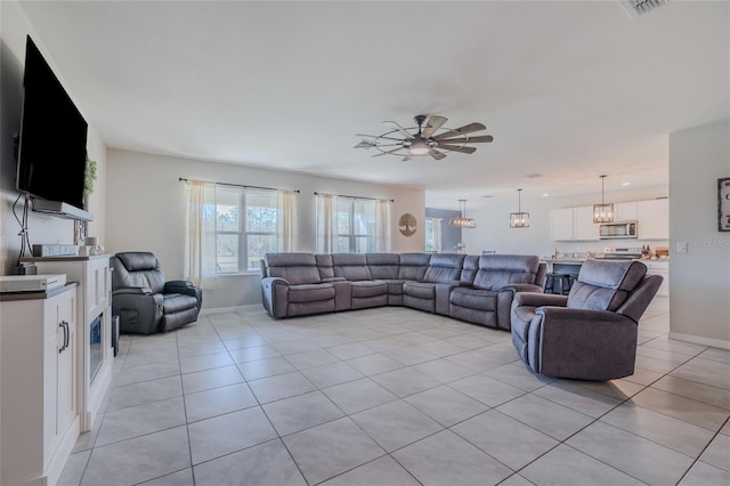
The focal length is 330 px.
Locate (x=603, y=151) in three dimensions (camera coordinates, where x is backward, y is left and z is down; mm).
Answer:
(-4660, -3363, -1292)

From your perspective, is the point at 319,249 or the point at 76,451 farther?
the point at 319,249

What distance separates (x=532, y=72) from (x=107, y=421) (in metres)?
3.86

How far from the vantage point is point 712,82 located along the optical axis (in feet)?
9.12

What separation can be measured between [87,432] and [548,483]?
8.34 ft

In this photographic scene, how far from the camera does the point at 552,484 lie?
5.08 feet

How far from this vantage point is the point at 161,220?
16.5 ft

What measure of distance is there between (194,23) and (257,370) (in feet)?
8.75

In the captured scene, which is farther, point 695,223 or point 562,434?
point 695,223

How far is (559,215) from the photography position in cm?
884

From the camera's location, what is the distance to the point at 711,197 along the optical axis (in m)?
3.76

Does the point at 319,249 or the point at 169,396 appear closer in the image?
the point at 169,396

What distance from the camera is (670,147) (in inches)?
159

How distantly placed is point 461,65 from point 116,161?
4.84 meters

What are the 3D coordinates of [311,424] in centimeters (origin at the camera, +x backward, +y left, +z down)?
(-207, 33, 114)

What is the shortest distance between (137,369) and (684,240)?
600 cm

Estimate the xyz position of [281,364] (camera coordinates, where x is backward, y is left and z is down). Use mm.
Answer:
(-3111, 788, 1141)

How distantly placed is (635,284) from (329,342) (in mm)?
2954

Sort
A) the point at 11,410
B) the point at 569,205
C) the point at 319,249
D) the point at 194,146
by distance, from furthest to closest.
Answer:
the point at 569,205
the point at 319,249
the point at 194,146
the point at 11,410

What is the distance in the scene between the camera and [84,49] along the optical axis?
2.35m

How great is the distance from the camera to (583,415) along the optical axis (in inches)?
86.6

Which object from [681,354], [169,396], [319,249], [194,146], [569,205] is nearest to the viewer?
[169,396]

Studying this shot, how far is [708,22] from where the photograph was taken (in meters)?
2.04
